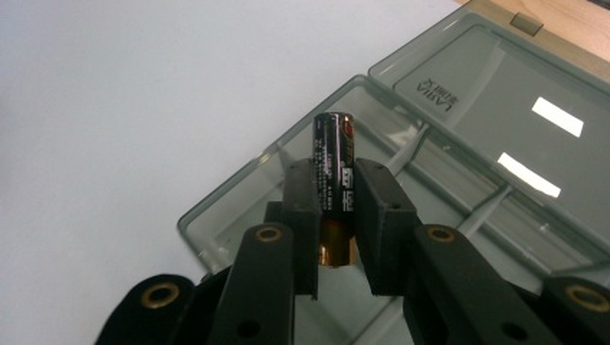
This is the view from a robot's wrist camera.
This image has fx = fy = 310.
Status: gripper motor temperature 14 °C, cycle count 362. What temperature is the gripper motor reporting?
The gripper motor is reporting 14 °C.
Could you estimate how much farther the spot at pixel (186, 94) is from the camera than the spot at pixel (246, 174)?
70 millimeters.
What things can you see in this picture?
I can see a black and copper-coloured battery, dark gripper fingers, an open clear plastic case with compartments, a white surface and a bit of wood-look surface in the corner.
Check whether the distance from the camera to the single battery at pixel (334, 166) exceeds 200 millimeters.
No.
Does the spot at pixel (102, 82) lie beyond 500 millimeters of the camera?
No.
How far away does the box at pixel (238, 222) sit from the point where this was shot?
190 millimeters.
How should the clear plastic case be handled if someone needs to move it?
Support it from underneath with its lid closed, so the lid doesn't swing and strain the hinge.
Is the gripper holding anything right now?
Yes, it has a black and copper-coloured battery between its fingers.
